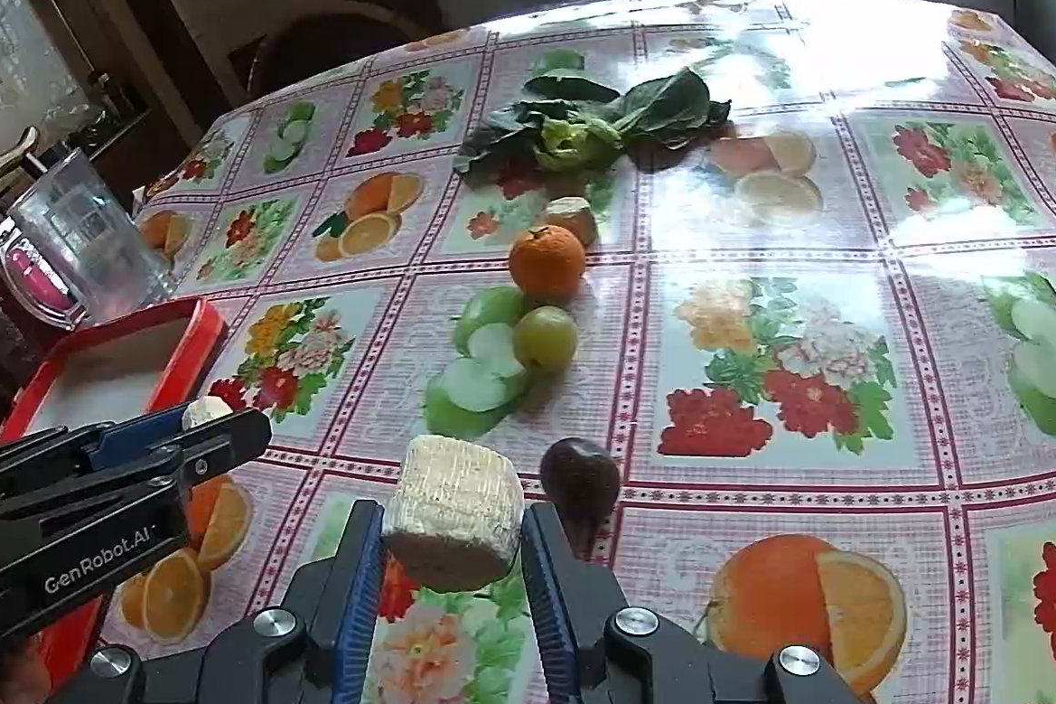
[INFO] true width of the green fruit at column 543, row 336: 2.5 centimetres.
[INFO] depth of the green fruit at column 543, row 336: 21.0 centimetres.
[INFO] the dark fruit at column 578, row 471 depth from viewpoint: 16.7 centimetres.
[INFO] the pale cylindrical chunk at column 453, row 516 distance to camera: 11.3 centimetres.
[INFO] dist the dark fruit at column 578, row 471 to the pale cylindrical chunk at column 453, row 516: 6.6 centimetres.
